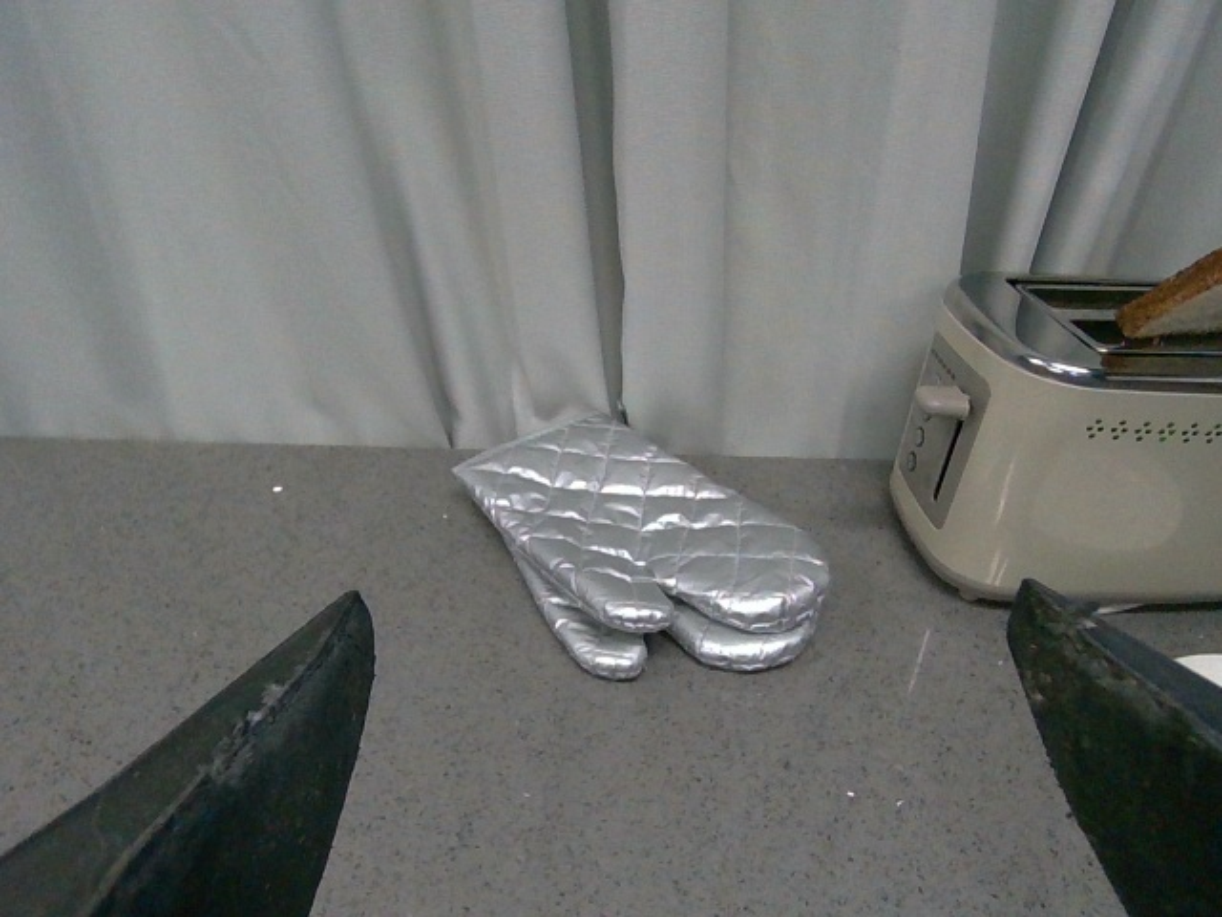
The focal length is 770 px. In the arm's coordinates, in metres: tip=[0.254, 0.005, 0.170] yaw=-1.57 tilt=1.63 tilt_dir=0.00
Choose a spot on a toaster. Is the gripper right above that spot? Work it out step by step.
Toaster: pixel (1049, 459)
Going straight down, the gripper lands: below the image
Offset right in the image ≈ 0.253 m
Offset up in the image ≈ 0.317 m
Image right, in the arm's axes = (cos(yaw), sin(yaw)) = (cos(-1.57), sin(-1.57)) = (0.001, -1.000)
Image up, in the arm's axes = (-sin(yaw), cos(yaw)) = (1.000, 0.001)
Move = offset right × image right + offset up × image up = 0.253 × (0.001, -1.000) + 0.317 × (1.000, 0.001) = (0.317, -0.253) m
New position = tip + move = (0.254, 0.005) + (0.317, -0.253) = (0.571, -0.248) m
Length of the move = √(0.317² + (-0.253)²) = 0.406 m
Lined up (within 0.02 m)? 0.406 ≥ 0.02, so no
